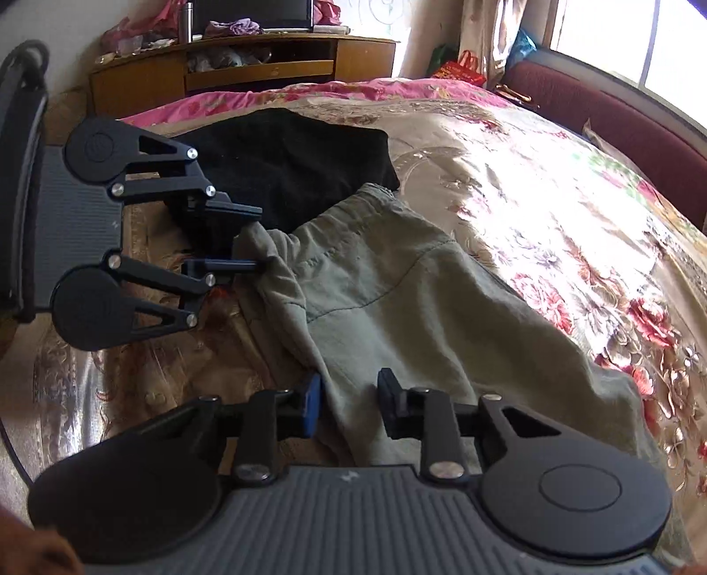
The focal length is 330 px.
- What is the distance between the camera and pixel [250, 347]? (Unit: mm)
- 200 mm.
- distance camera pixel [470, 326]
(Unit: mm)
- Maybe 210 mm.
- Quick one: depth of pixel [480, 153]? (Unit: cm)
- About 48.9 cm from the camera.
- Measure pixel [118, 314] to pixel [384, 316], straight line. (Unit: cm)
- Approximately 16.1 cm.
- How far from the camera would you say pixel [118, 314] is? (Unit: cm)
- 13.2 cm or so.
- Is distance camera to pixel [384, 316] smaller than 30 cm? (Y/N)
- Y.
